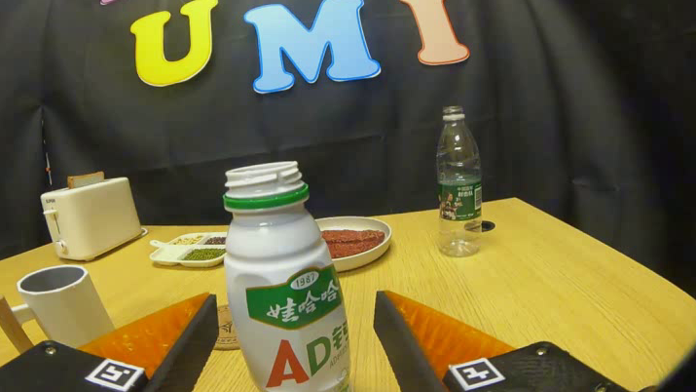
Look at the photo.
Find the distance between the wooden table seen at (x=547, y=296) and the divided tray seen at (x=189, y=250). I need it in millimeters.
Approx. 565 millimeters.
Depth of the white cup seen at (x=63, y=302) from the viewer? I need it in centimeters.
Approx. 17.0 centimeters.
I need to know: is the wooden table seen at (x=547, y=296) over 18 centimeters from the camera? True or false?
True.
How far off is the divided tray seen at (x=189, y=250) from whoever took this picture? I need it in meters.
Approx. 0.531 meters.
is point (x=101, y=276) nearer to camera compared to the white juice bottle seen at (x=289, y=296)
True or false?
False.
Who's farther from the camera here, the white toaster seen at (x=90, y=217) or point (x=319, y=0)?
Point (x=319, y=0).
